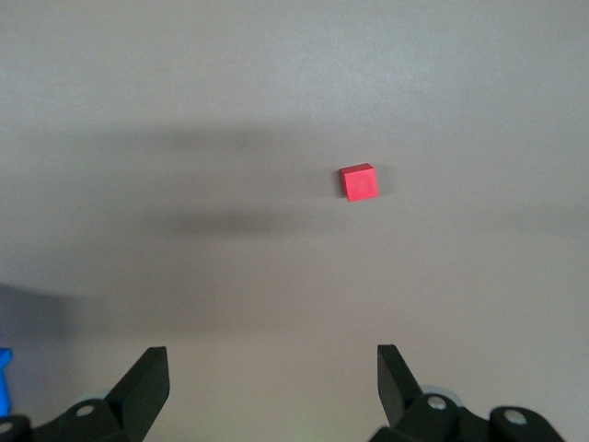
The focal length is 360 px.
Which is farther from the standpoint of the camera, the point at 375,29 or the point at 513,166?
the point at 513,166

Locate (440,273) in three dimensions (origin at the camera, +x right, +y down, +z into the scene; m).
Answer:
(0.198, 0.071, 0.490)

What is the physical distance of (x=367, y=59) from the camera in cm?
40.5

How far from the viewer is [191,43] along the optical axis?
15.73 inches

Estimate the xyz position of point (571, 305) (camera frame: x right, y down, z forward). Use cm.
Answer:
(39.5, 11.9, 50.6)

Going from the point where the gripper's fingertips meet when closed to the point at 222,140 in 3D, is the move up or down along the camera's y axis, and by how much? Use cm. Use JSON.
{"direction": "up", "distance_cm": 16.0}

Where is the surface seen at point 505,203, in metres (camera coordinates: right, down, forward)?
(0.271, -0.025, 0.458)

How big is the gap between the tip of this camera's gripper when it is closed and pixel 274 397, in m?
0.450

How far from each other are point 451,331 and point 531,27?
1.315 ft

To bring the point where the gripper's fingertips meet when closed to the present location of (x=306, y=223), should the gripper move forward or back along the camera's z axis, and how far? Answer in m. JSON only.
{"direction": "forward", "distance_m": 0.304}

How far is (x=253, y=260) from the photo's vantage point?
0.484 m

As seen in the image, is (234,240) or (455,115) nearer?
(455,115)

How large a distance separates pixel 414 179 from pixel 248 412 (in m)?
0.443

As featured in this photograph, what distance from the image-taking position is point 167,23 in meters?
0.393

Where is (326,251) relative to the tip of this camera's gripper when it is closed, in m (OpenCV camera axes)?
(0.050, -0.020, 0.317)

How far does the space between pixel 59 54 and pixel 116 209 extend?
0.188 m

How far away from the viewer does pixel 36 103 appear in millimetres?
420

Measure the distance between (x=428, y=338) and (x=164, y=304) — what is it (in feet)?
1.270

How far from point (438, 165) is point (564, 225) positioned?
19.5cm

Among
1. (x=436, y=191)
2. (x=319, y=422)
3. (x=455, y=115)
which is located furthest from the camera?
(x=319, y=422)

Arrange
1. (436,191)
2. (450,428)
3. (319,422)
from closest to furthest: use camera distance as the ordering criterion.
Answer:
(450,428), (436,191), (319,422)

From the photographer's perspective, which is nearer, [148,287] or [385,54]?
[385,54]

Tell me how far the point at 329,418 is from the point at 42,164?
554 mm

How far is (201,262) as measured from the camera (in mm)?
485

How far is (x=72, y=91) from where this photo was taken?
41.6 centimetres

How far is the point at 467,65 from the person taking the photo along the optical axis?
40.7cm

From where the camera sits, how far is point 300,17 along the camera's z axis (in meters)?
0.391
